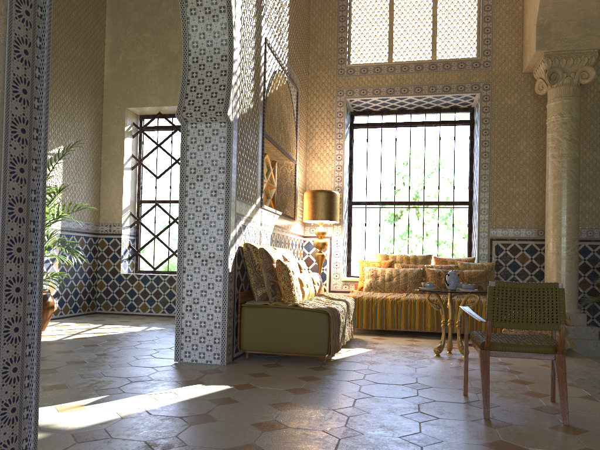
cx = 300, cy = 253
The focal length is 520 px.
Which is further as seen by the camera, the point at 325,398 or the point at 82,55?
the point at 82,55

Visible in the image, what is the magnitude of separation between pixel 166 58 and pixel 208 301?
314 inches

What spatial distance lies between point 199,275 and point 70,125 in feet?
22.4

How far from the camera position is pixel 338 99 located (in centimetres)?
1143

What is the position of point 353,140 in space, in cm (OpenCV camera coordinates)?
(128, -269, 1235)

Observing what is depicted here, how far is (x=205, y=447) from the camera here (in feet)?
12.1

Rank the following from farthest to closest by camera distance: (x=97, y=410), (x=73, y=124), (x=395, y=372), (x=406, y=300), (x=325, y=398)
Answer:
1. (x=73, y=124)
2. (x=406, y=300)
3. (x=395, y=372)
4. (x=325, y=398)
5. (x=97, y=410)

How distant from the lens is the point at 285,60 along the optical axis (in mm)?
9469

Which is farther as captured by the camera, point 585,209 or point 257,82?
point 585,209

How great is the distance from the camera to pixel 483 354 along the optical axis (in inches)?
187

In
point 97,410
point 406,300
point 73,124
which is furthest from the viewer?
point 73,124

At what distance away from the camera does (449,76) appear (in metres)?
11.0

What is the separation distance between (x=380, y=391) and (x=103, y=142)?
10.0 meters

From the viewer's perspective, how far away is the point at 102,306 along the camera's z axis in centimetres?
1249

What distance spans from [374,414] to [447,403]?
899 mm

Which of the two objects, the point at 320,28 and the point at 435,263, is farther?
the point at 320,28

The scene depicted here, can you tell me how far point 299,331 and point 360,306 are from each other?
11.0 ft

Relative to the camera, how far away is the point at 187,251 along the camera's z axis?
672 centimetres

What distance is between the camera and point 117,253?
1244 centimetres

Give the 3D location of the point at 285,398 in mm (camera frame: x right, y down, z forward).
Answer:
(-146, 1409, 5072)

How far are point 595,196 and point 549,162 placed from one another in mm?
1388

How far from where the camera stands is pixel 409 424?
170 inches

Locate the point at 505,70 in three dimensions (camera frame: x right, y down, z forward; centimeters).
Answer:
(425, -381, 1074)
